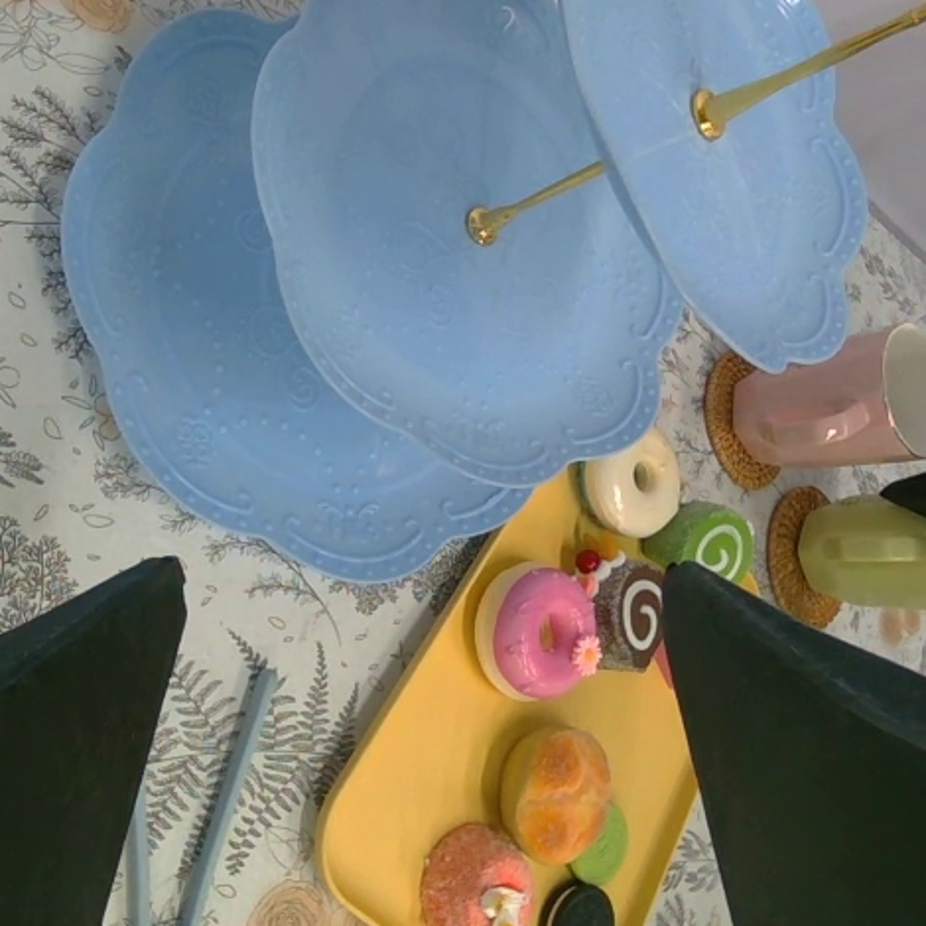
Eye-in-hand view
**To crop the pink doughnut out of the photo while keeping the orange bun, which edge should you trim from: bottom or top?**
top

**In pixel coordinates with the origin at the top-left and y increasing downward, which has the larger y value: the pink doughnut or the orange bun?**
the orange bun

